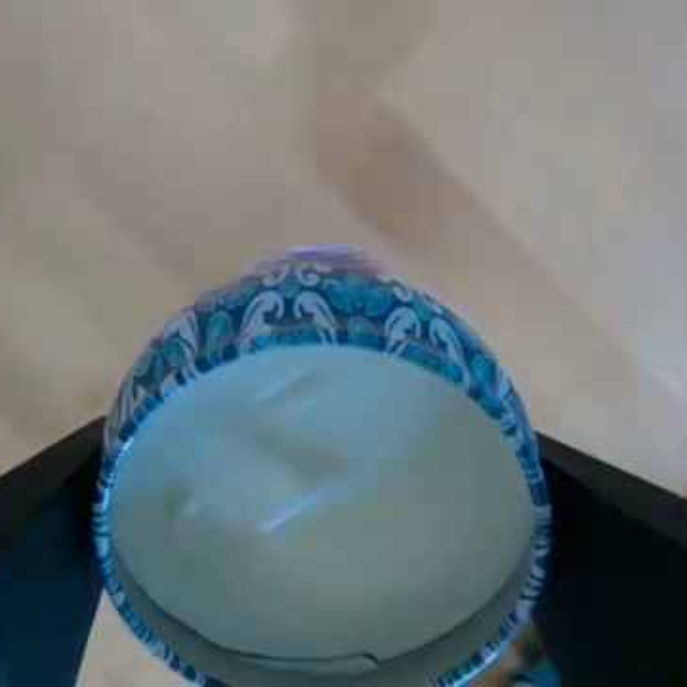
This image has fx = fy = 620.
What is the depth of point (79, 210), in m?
0.337
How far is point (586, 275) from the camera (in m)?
0.317
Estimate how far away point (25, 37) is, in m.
0.317
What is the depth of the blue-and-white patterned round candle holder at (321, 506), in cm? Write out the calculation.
Actual span ≈ 5.5 cm
Edges: (102, 467), (539, 467)
Apparent span = 539 - 102 = 437 px
Depth = focal length * actual span / apparent span = 620 * 5.5 / 437 = 7.8 cm
